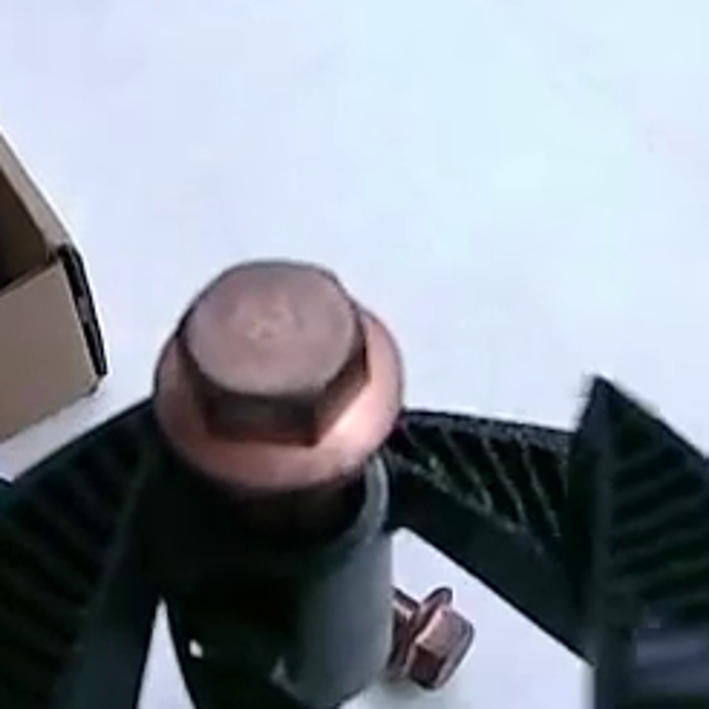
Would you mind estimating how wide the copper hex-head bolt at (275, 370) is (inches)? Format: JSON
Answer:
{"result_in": 0.8}
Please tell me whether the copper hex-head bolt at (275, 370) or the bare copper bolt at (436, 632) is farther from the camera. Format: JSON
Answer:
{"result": "bare copper bolt"}
